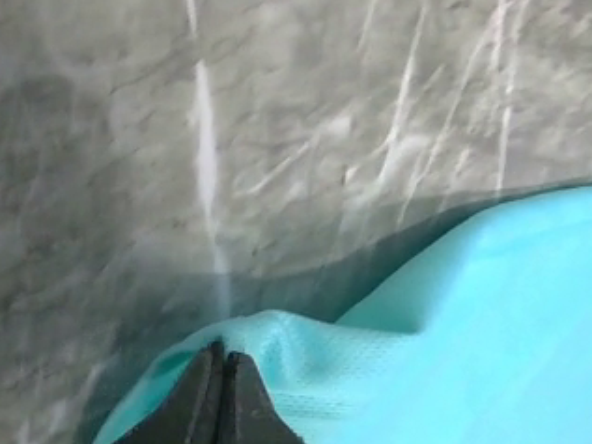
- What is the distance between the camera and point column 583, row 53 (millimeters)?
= 243
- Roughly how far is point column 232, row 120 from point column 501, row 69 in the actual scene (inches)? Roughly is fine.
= 4
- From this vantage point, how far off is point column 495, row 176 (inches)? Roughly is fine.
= 9
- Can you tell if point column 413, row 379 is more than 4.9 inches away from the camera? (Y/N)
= Y
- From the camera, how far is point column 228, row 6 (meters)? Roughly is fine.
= 0.15
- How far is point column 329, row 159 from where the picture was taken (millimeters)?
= 183
